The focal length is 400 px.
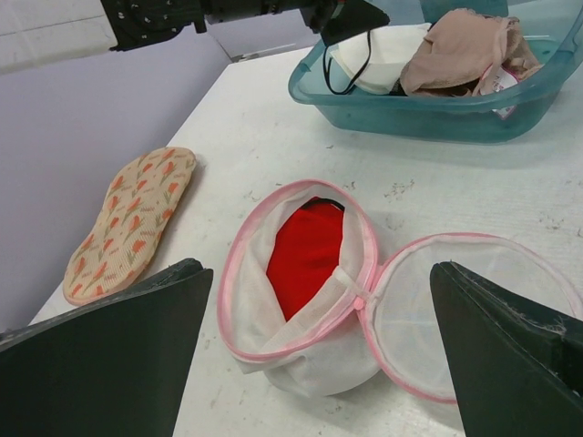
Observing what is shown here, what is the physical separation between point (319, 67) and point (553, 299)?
0.453 metres

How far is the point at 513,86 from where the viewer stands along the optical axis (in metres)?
0.339

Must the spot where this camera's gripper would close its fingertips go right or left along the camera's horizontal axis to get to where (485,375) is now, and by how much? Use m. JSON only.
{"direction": "right", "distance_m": 0.040}

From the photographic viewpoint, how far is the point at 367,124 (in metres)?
0.517

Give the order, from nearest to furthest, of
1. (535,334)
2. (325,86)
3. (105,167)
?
1. (535,334)
2. (325,86)
3. (105,167)

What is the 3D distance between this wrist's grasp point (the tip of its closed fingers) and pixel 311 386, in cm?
19.3

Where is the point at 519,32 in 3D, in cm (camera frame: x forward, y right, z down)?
(42.4, 25.9, -21.2)

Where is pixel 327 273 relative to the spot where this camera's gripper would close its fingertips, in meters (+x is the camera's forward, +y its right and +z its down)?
(0.231, 0.025, 0.035)

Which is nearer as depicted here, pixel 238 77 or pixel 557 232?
pixel 557 232

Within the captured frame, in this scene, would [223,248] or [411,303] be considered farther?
[223,248]

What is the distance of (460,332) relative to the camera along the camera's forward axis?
11.6 cm

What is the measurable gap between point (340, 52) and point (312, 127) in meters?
0.119

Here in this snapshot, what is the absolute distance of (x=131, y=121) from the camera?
33.79 inches

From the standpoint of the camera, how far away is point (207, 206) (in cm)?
64.9

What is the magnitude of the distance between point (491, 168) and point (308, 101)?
0.241m

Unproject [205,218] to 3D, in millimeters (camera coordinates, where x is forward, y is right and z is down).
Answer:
(630, -132, -1)

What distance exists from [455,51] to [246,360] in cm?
42.0

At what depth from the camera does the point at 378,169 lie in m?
0.492

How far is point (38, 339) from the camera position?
7.4 centimetres

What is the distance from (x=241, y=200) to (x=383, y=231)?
25.3 centimetres

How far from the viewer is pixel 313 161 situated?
1.878 ft

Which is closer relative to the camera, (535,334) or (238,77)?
(535,334)

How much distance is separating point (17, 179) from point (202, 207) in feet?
1.129

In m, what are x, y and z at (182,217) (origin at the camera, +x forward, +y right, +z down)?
(0.669, -0.177, -0.002)

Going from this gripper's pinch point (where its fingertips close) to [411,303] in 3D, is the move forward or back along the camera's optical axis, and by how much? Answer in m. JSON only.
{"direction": "forward", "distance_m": 0.181}

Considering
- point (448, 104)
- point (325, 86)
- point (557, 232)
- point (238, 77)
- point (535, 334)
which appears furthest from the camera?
point (238, 77)

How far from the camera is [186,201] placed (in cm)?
69.1
